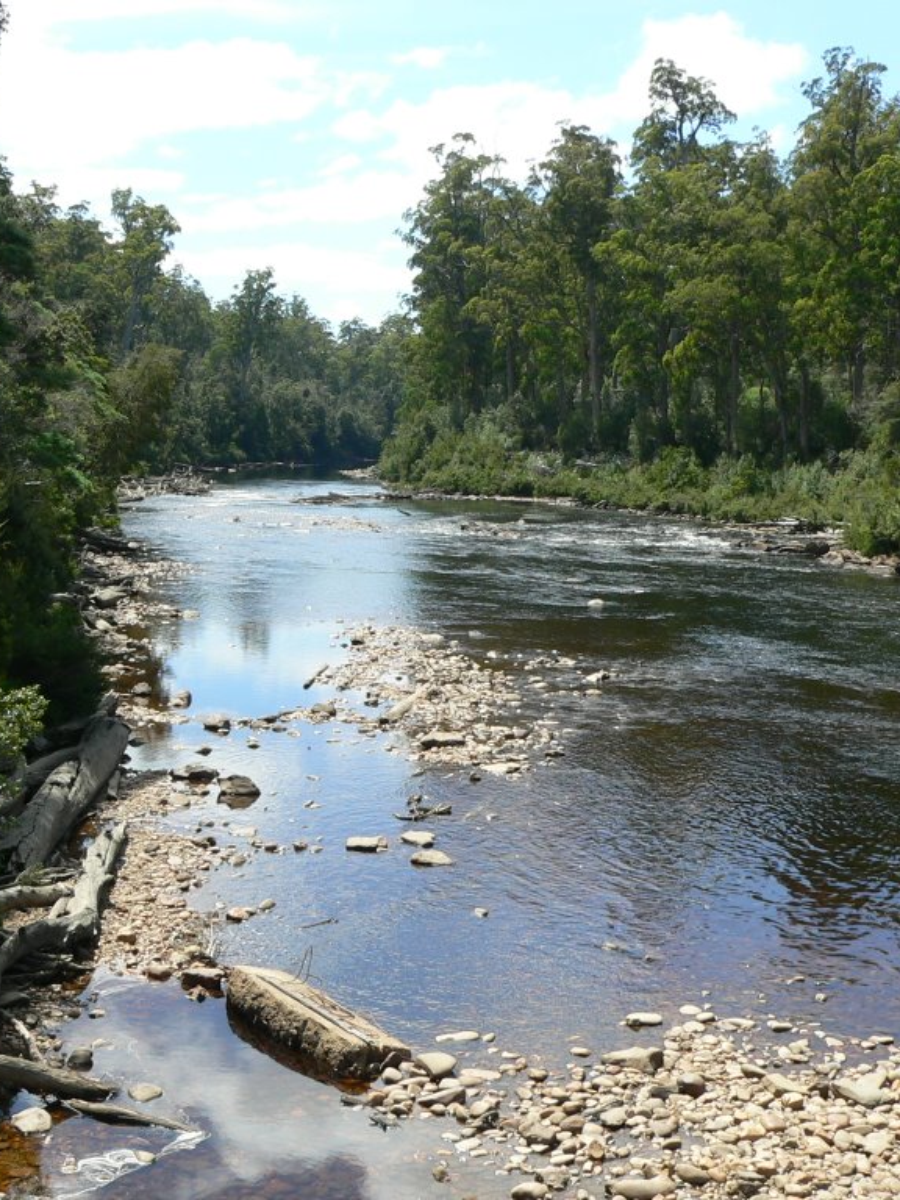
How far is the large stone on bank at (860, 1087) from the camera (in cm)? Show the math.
Endpoints: (835, 1094), (886, 1088)
Real size ≈ 37.4 cm
Size in the image = √((886 − 835)² + (1094 − 1088)²) = 51 px
Focal length ≈ 1220 px
Depth = focal length × real size / size in the image = 1220 × 37.4 / 51 = 894.7 cm
